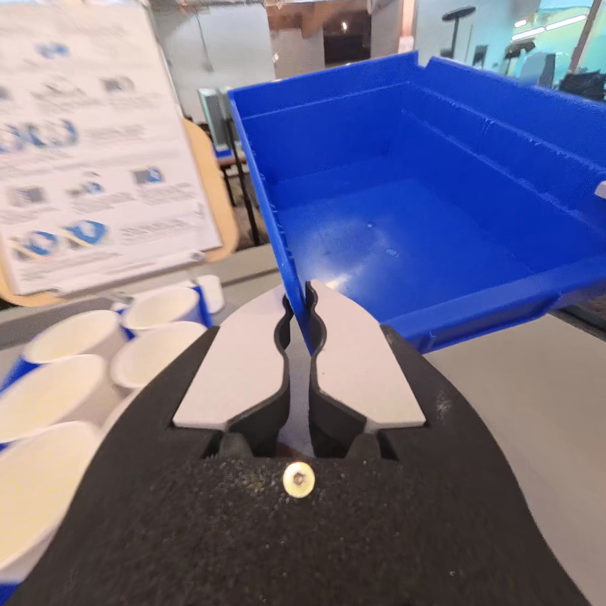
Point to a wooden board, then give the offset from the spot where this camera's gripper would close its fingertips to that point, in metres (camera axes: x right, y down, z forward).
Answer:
(210, 183), offset (-0.154, -0.189, 0.280)

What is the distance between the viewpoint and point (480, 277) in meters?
0.212

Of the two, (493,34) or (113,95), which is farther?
(493,34)

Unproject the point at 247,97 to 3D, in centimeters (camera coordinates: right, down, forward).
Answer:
(-5.8, -21.4, 26.5)

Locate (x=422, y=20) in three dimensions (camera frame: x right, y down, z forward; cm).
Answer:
(228.4, -539.6, 484.8)

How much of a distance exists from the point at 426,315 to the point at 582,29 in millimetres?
7495

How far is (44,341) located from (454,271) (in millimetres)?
444

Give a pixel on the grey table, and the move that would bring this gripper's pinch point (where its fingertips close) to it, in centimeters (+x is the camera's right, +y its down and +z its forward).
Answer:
(508, 410), offset (22.8, 12.8, 13.8)

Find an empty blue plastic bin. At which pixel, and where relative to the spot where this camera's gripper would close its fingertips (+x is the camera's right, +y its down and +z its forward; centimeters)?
(410, 229), offset (10.8, -6.4, 11.0)

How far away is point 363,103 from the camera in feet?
0.950

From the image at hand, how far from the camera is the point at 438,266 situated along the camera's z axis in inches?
8.80

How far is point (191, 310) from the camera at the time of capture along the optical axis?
0.320 m

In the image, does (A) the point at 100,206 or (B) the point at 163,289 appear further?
(B) the point at 163,289

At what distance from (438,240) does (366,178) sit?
0.130m

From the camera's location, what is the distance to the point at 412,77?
0.282 meters

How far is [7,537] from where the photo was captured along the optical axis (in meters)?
0.149

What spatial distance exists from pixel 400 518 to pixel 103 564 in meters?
0.048

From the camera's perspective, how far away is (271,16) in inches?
193.51

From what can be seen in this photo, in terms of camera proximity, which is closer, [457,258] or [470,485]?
[470,485]

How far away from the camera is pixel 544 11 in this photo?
14.890 ft
